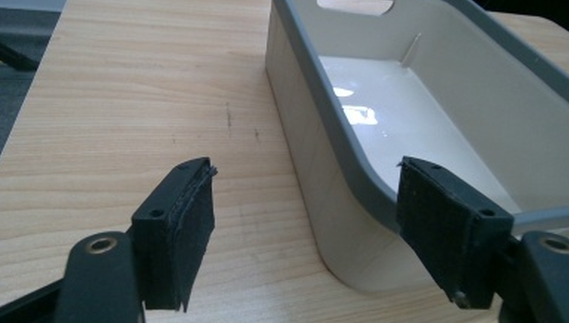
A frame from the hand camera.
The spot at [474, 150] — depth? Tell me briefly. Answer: The scene depth at the spot at [474, 150] is 0.295 m.
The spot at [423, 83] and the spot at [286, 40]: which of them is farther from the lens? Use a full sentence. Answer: Between the spot at [286, 40] and the spot at [423, 83], the one that lies farther from the camera is the spot at [423, 83].
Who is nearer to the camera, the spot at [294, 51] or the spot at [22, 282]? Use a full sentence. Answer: Of the spot at [294, 51] and the spot at [22, 282], the camera is closer to the spot at [22, 282].
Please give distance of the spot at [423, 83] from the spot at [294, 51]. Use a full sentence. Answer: The straight-line distance between the spot at [423, 83] and the spot at [294, 51] is 0.211 m.
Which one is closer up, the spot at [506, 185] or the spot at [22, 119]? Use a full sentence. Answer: Weighing the spot at [506, 185] against the spot at [22, 119] for camera distance, the nearer is the spot at [22, 119].
